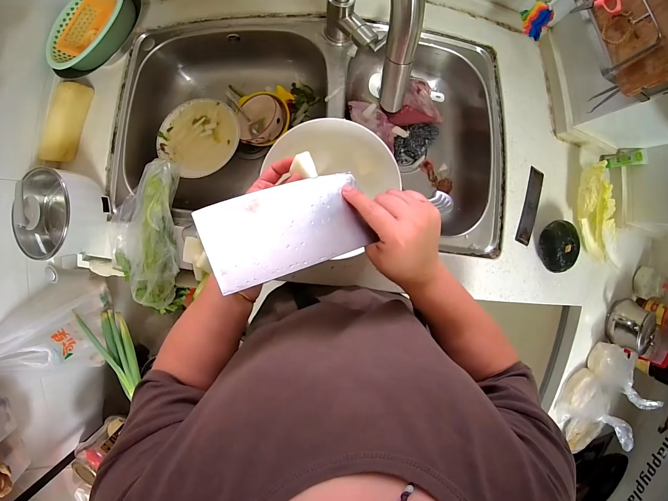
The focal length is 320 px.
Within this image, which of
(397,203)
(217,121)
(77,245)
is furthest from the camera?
(217,121)

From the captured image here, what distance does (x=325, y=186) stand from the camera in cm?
32.6

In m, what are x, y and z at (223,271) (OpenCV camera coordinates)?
(-0.091, 0.017, 0.254)

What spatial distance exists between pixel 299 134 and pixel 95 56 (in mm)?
432

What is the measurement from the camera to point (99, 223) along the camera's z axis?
19.51 inches

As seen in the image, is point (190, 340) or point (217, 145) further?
point (217, 145)

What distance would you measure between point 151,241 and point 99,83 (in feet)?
1.30

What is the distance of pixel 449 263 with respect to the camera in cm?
54.7

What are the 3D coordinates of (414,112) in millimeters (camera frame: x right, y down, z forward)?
(178, -281, 610)

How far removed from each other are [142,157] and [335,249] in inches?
20.13

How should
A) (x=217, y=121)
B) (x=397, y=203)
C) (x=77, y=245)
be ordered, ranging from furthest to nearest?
1. (x=217, y=121)
2. (x=77, y=245)
3. (x=397, y=203)

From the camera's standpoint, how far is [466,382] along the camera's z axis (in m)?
0.23

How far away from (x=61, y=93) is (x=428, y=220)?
697 millimetres

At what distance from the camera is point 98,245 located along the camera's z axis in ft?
1.66

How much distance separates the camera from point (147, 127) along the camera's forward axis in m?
0.56

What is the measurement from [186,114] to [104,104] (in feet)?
0.62

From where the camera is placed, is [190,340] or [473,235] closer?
[190,340]

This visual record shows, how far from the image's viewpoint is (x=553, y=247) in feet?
1.64

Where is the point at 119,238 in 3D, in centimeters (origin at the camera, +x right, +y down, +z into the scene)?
(-40.1, -2.3, 50.6)

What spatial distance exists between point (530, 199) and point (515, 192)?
36mm

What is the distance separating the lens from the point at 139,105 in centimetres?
52.8

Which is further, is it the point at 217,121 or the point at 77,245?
the point at 217,121

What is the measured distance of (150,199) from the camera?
0.49 m
